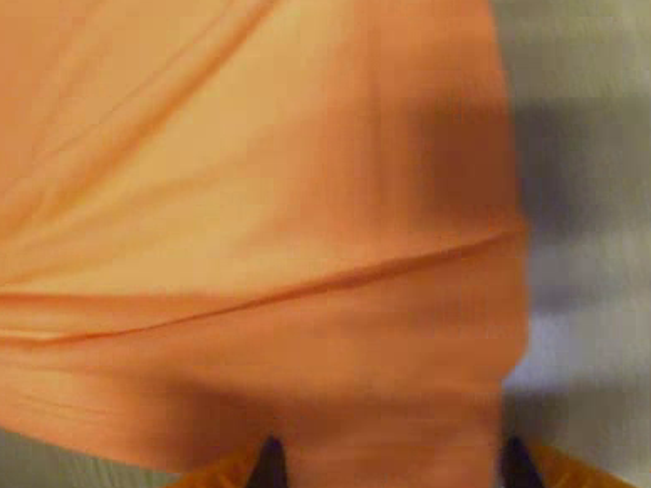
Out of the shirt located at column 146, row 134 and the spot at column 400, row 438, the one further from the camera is the shirt located at column 146, row 134.
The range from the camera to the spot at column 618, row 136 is 13.2 cm.
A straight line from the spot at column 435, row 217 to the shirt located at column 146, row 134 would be 9.1 cm long.
